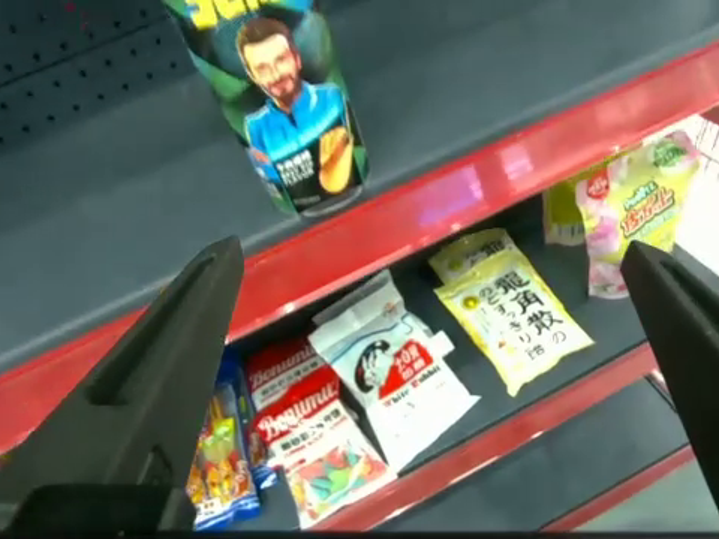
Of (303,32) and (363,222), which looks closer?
(303,32)

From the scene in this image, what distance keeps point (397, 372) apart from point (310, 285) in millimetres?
375

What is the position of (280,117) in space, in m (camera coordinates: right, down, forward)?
(-0.038, -0.074, 0.244)

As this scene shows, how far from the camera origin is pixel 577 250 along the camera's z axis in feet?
2.386

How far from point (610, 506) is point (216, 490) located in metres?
0.721

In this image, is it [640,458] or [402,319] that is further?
[640,458]

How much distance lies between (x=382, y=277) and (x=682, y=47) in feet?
1.659

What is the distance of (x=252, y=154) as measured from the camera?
268 millimetres

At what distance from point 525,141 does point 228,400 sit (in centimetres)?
55.7

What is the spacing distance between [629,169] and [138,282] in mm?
548

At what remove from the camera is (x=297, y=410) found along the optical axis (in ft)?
2.079

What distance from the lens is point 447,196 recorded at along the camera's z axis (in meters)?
0.290

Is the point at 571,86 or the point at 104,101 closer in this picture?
the point at 571,86

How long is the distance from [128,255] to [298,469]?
1.281ft

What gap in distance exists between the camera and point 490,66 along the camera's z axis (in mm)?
338

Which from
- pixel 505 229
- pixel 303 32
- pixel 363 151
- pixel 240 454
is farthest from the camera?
pixel 505 229

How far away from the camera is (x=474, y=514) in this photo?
893 mm

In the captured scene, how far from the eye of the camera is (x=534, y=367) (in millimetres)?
609

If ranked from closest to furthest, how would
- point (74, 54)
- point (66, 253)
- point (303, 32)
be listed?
point (303, 32)
point (66, 253)
point (74, 54)

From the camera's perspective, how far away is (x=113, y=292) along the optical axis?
296 millimetres

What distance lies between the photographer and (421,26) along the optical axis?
0.422 m

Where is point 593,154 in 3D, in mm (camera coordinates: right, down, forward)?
(148, -72, 300)

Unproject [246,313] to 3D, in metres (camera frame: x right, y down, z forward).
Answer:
(-0.065, 0.026, 0.293)
